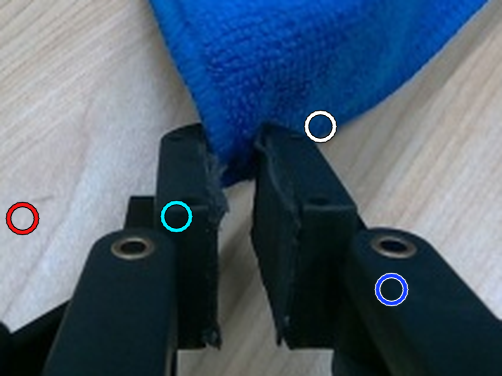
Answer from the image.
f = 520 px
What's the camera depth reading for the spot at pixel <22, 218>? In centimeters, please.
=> It's about 12 centimetres away.
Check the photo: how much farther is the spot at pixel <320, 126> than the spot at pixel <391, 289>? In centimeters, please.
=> Approximately 5 centimetres.
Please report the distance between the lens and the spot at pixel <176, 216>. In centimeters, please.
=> 8 centimetres, roughly.
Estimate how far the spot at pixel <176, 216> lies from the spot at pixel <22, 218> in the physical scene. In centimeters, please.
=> About 6 centimetres apart.
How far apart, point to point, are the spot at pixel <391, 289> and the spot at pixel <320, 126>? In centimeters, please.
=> It comes to 6 centimetres.
